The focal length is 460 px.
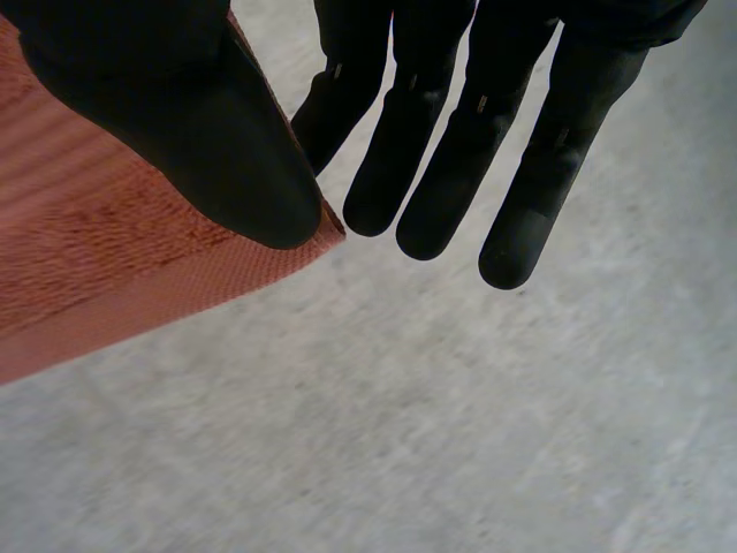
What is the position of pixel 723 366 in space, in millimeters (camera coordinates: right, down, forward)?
(722, 189, 903)

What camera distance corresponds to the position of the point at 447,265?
0.673 m

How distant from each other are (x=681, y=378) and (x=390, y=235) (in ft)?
2.162

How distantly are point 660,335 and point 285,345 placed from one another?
70.7cm

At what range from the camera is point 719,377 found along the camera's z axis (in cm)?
89.8

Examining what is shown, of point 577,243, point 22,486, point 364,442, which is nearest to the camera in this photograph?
point 22,486

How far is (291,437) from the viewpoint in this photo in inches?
22.47

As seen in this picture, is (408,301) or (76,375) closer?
(76,375)

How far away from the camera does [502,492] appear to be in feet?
2.280

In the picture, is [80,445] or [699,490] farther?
[699,490]

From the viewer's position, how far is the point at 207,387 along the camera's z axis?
1.752 ft

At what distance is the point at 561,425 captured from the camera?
0.744m

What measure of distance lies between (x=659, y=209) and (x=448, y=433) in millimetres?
591

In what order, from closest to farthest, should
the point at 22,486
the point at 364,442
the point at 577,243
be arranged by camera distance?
the point at 22,486
the point at 364,442
the point at 577,243

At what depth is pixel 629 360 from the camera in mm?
809

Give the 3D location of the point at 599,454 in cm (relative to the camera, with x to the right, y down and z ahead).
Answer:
(40.4, 31.3, 77.5)

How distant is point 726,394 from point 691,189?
418 mm

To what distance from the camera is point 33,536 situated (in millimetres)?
460

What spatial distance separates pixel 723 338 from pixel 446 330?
651mm

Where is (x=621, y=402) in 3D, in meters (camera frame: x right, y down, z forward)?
(0.455, 0.230, 0.798)

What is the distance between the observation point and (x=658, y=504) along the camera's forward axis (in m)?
0.827

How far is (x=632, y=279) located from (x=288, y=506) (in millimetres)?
695

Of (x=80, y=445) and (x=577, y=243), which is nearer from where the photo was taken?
(x=80, y=445)
